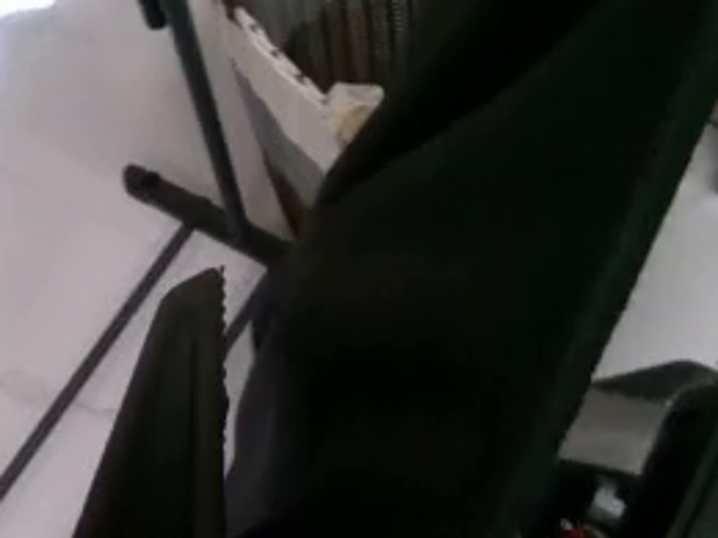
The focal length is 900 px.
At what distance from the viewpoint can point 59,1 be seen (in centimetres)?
145.0

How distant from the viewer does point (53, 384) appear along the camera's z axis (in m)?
1.152

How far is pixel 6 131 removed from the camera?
133.9cm

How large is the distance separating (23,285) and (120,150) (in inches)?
9.94

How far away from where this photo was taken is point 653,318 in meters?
1.169

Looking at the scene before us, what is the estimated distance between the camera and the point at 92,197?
1.285 meters

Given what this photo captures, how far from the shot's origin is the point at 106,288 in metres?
1.218

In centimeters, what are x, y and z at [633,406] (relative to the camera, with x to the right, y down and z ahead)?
(24.5, 12.9, 88.2)

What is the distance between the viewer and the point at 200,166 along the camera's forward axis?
1299 mm

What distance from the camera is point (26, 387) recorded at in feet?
3.772

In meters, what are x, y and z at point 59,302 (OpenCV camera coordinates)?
(-0.418, 0.044, 1.207)

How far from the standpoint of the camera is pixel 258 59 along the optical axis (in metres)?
0.837

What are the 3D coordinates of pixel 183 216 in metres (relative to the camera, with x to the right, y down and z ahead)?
(-0.247, -0.073, 1.244)
